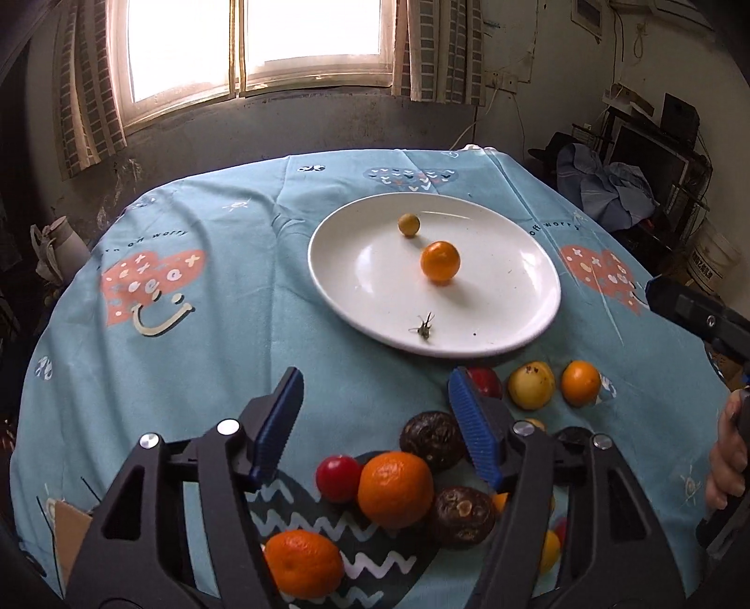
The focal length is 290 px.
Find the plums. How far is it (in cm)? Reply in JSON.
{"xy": [338, 477], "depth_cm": 13.9}
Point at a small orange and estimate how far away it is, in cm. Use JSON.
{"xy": [439, 260], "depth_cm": 26.4}
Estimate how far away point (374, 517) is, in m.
0.121
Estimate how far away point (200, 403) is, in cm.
17.8
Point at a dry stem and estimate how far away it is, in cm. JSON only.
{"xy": [424, 328], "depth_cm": 23.6}
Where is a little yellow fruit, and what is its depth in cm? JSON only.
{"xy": [409, 224], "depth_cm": 32.7}
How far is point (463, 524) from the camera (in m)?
0.118
